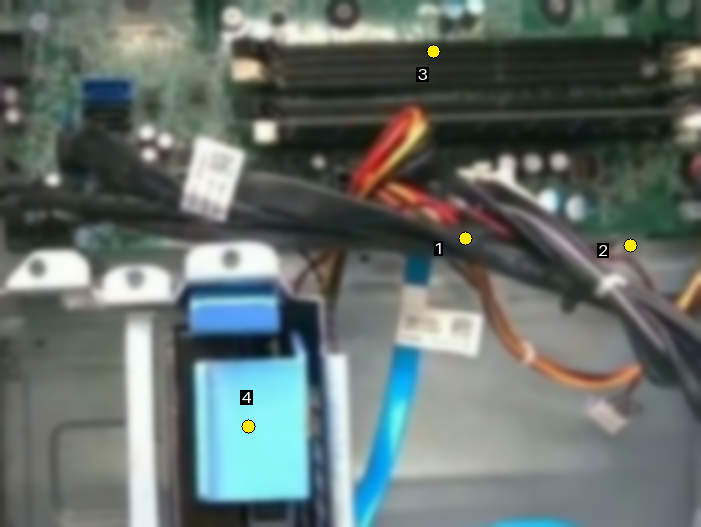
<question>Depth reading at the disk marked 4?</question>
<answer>About 16.9 cm.</answer>
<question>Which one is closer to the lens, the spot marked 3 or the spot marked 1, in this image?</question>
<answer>The spot marked 1.</answer>
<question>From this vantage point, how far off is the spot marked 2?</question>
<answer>About 33.6 cm.</answer>
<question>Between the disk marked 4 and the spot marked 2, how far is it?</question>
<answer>About 20.7 cm.</answer>
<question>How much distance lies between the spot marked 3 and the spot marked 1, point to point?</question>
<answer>About 8.6 cm.</answer>
